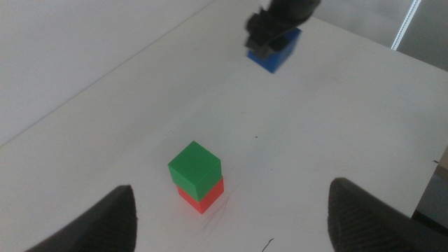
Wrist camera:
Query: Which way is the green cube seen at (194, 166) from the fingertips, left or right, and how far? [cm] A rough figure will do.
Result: Best guess: 4cm to the left.
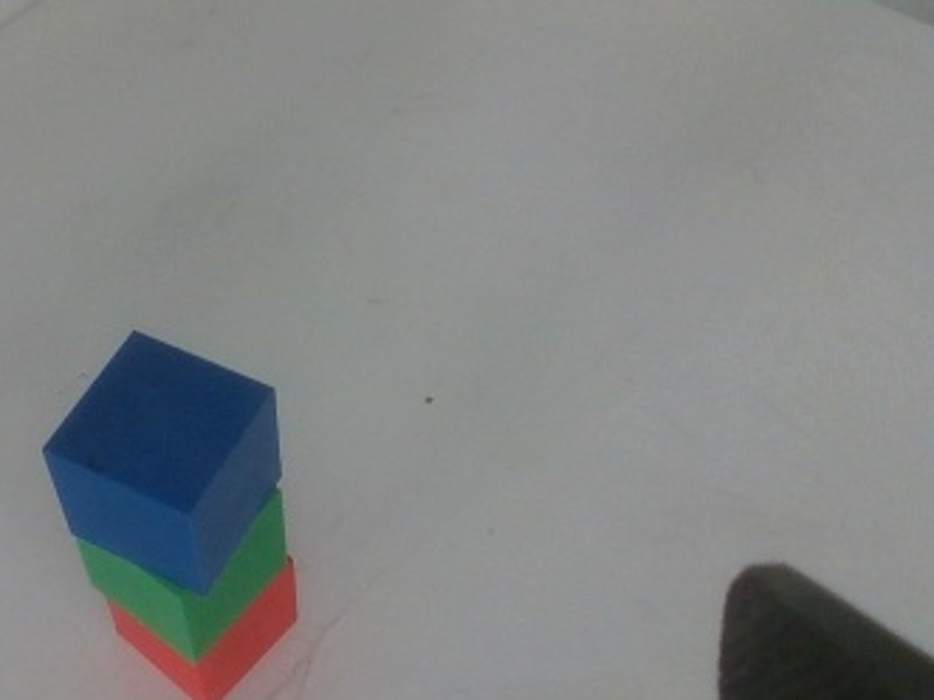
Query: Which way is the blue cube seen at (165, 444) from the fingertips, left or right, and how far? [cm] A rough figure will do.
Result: Best guess: 4cm to the left.
